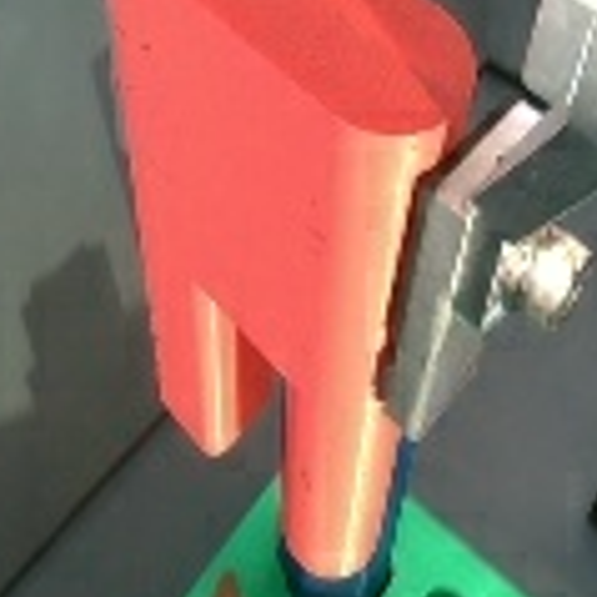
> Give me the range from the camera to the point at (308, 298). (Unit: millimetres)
132 mm
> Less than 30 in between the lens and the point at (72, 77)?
yes
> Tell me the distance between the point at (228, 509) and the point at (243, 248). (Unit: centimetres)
30.5 cm
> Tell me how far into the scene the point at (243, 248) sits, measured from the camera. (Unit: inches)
5.5 in
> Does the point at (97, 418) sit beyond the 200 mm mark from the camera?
yes
